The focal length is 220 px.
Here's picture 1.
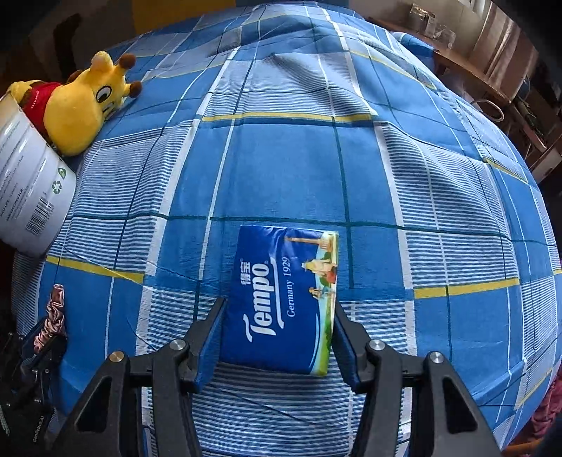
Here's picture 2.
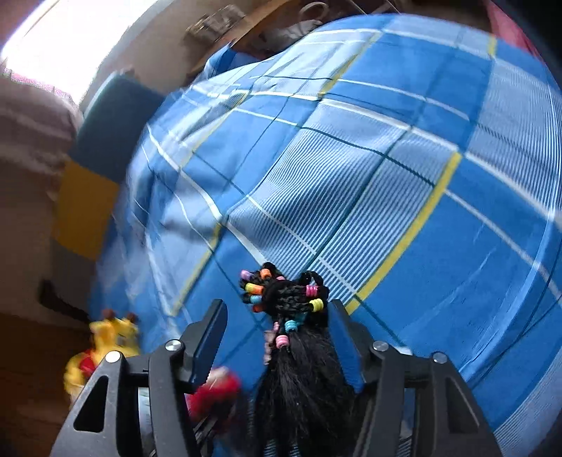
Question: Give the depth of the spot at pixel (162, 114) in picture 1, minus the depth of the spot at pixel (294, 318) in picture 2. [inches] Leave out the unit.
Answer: 2.5

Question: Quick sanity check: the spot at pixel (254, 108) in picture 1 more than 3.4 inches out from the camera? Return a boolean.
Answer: true

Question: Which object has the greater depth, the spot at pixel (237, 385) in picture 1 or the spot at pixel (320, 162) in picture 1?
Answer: spot at pixel (320, 162) in picture 1

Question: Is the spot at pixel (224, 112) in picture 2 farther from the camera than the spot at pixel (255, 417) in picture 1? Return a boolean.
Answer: true

